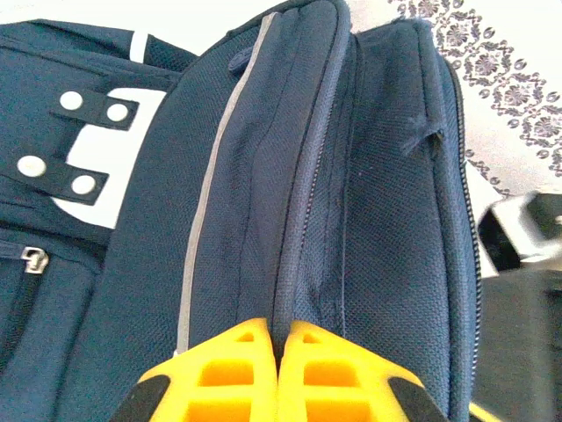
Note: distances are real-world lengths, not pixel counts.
> Please estimate how far the spot at pixel (542, 383) lies from the spot at pixel (296, 342). No need to be exact. Use a full sentence.
The Euclidean distance from the spot at pixel (542, 383) to the spot at pixel (296, 342) measures 9 centimetres.
> Compute the depth of the spot at pixel (98, 34) in camera coordinates. No need to be exact. Use a full sentence.
Seen from the camera, the spot at pixel (98, 34) lies at a depth of 29 centimetres.
> When you look at this picture and think about how far things are from the camera, which would you say is nearer, the spot at pixel (330, 374) or the spot at pixel (542, 383)? Use a full sentence.
Of the spot at pixel (330, 374) and the spot at pixel (542, 383), the one in front from the camera's view is the spot at pixel (330, 374).
> Figure out the depth difference between the spot at pixel (515, 219) and the closer spot at pixel (315, 111)
No need to be exact. Use a full sentence.
The range offset of the spot at pixel (515, 219) beyond the spot at pixel (315, 111) is 9 centimetres.
> Find the depth of the spot at pixel (399, 85). No need to be exact. Use a full sentence.
The camera sees the spot at pixel (399, 85) at a depth of 12 centimetres.
> Guess how far the spot at pixel (296, 342) is from the lens. No need to be exact. Use a full sentence.
From where the picture was taken, the spot at pixel (296, 342) is about 8 centimetres away.
> How long would a straight line from the spot at pixel (515, 219) to the spot at pixel (399, 85) be? No need to be exact. Use a full sentence.
The vector from the spot at pixel (515, 219) to the spot at pixel (399, 85) has a length of 12 centimetres.
